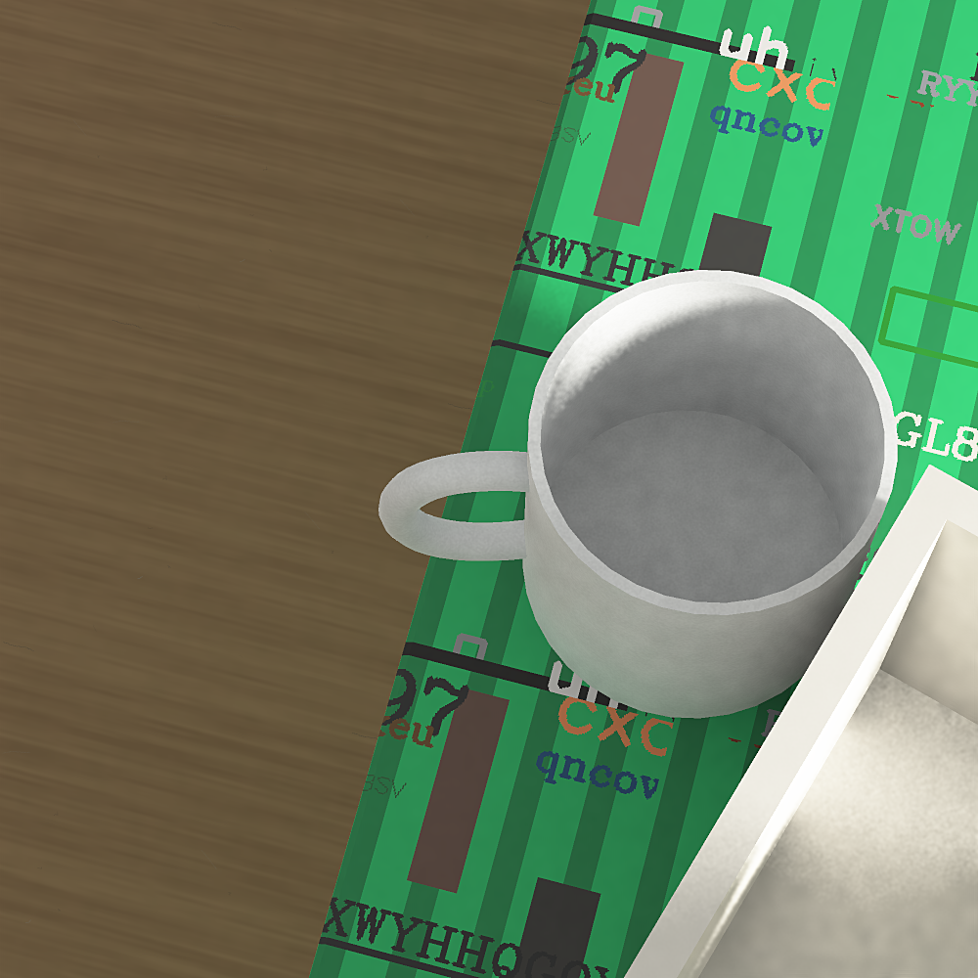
Which one is closer up, the mug seen at [683, 491] or point [11, 255]? The mug seen at [683, 491].
Which one is closer up, point [157, 257] or point [864, 263]? Point [864, 263].
In this image, is point [623, 490] over 1100 mm away from the camera? Yes or no? No.
Distance from point [813, 938] to the mug seen at [683, 491]? No need to be exact. Around 124 mm.
Tell me how far into the scene point [686, 838] sits, measured from the camera. No need to be exact. Around 752 mm.
More than 600 mm between the camera and point [637, 944]? Yes or no? Yes.
Report the depth value at point [813, 938]. No need to be exact. Around 739 mm.
How far does point [11, 255] sit from point [637, 944]? No need to be exact. Around 877 mm.
